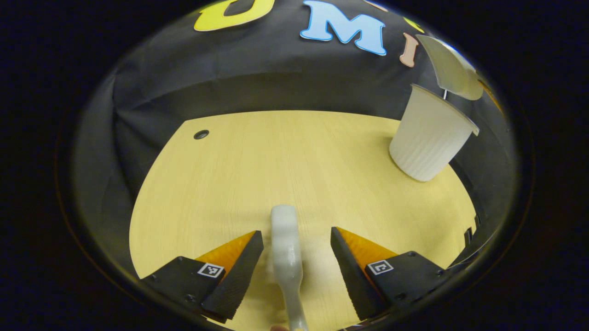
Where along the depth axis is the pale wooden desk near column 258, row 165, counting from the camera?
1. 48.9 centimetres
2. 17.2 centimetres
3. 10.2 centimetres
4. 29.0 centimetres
4

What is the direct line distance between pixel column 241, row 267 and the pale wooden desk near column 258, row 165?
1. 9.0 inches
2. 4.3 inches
1

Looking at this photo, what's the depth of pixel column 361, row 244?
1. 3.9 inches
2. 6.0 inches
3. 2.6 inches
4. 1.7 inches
1

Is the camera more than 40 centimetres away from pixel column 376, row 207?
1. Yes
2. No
2

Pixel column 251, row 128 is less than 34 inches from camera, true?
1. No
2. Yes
2

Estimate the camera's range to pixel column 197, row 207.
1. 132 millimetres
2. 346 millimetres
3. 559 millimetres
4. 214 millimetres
4

